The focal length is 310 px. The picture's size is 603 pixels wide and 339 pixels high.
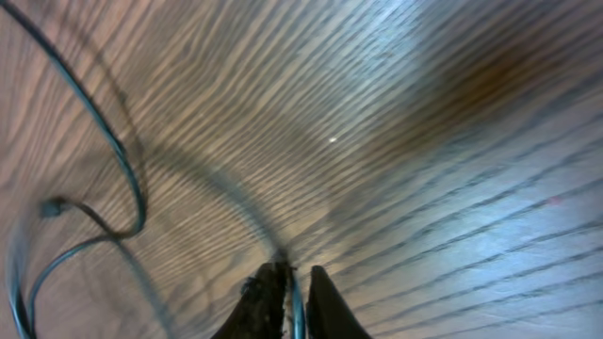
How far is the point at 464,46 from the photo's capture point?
0.287ft

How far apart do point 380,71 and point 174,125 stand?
0.101 m

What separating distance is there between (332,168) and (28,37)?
0.185m

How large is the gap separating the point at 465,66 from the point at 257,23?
2.80 inches

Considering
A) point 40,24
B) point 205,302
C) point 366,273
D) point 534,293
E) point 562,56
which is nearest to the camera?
point 562,56

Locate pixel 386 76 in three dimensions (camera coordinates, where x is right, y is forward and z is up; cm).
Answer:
(2.9, 9.9, 3.0)

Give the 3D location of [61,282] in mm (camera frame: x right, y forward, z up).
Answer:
(-239, 305, -115)

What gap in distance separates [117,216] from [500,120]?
0.223m

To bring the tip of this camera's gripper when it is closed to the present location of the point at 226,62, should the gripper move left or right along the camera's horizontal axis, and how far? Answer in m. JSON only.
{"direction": "left", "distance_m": 0.029}

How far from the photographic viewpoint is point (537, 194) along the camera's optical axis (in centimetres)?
9.5

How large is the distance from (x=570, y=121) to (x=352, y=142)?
2.48 inches

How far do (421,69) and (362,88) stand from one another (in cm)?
2.0

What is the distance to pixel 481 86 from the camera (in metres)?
0.089

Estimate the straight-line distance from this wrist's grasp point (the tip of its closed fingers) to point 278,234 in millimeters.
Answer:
56

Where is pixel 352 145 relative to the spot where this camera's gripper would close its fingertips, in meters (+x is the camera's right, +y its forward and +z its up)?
(0.020, 0.019, 0.043)

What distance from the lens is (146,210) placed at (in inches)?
7.45

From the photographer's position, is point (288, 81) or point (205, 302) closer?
point (288, 81)

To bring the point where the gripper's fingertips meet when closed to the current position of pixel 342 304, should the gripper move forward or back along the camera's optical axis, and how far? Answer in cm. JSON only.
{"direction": "back", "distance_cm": 2.8}

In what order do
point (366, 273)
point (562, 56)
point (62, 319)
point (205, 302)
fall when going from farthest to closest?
point (62, 319)
point (205, 302)
point (366, 273)
point (562, 56)

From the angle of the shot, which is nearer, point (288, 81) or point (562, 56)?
point (562, 56)

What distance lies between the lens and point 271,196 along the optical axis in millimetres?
141

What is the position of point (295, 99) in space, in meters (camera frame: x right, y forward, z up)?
(-0.001, 0.117, 0.026)

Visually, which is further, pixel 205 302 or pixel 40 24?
pixel 205 302

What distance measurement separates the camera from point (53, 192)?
23.3cm

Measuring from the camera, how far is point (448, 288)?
122 mm

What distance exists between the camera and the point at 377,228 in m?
0.125

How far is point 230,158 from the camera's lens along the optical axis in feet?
0.468
